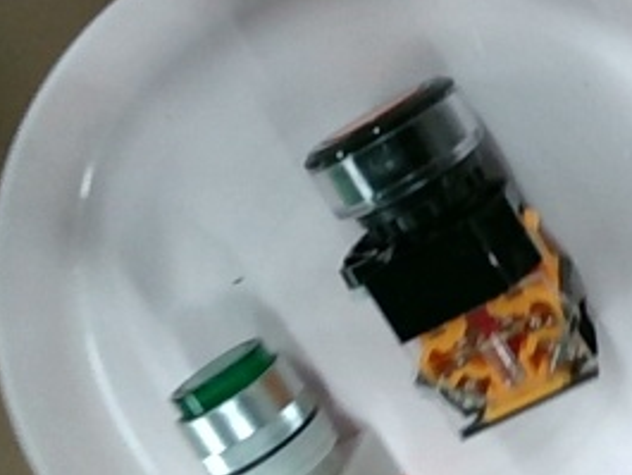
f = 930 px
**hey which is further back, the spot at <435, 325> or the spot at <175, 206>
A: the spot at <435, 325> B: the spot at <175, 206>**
B

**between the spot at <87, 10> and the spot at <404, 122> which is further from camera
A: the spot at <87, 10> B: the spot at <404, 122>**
A

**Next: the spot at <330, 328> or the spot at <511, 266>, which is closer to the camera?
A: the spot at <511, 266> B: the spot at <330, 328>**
A

